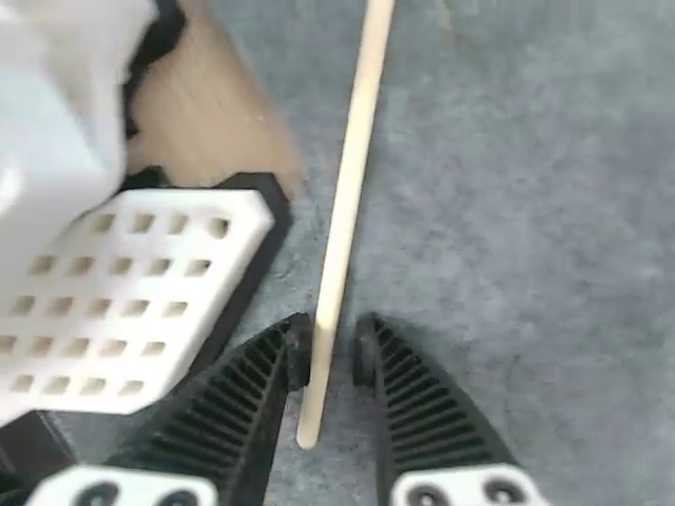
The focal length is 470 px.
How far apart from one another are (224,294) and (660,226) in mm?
109

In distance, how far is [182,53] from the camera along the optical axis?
5.22 inches

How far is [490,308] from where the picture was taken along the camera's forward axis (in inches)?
4.87

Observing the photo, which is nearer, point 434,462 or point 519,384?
point 434,462

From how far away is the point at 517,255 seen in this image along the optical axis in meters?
0.12

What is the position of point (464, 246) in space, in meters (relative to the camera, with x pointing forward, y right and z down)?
(0.122, 0.030, -0.002)

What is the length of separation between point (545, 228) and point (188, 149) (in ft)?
0.33

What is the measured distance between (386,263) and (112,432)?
0.365 ft

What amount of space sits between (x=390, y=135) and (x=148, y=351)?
0.276 feet

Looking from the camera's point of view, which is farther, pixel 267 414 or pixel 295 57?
pixel 295 57

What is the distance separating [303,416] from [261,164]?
0.239ft

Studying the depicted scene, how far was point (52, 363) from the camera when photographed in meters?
0.13

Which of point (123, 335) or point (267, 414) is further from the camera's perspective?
point (123, 335)

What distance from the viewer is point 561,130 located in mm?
114

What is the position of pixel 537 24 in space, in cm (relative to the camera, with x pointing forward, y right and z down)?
(11.1, 4.4, -5.3)

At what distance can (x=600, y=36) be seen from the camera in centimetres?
10.9

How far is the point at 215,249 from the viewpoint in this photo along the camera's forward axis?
0.399ft

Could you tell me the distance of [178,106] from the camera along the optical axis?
0.444ft

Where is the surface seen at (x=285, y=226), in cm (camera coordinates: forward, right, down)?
(13.4, -1.8, -0.8)

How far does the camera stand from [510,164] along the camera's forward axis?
0.383ft

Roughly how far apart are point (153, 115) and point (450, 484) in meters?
0.12
